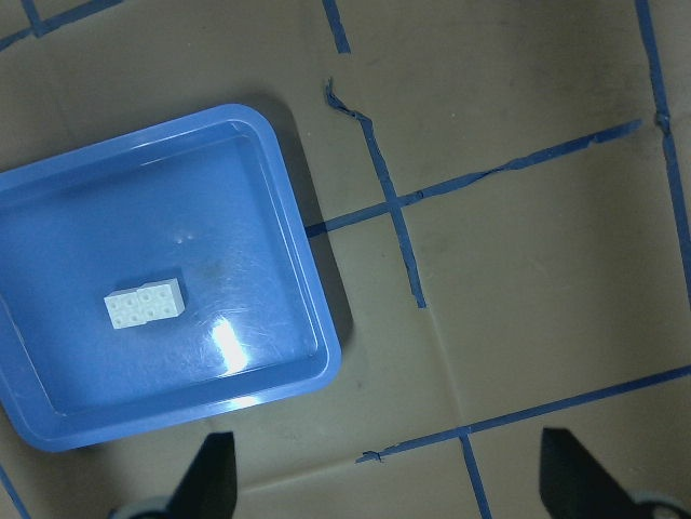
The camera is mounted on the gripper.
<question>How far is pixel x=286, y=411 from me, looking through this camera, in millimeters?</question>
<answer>Approximately 507 millimeters</answer>
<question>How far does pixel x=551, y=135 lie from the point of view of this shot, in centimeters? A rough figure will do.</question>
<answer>Approximately 43 centimeters</answer>
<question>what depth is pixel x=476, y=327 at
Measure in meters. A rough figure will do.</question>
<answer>Approximately 0.48 meters</answer>
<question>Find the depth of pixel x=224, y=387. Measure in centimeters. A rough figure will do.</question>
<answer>Approximately 49 centimeters</answer>
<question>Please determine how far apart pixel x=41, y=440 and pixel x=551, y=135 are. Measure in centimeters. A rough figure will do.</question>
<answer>Approximately 56 centimeters</answer>
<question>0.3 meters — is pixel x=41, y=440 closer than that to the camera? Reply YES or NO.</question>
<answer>NO</answer>
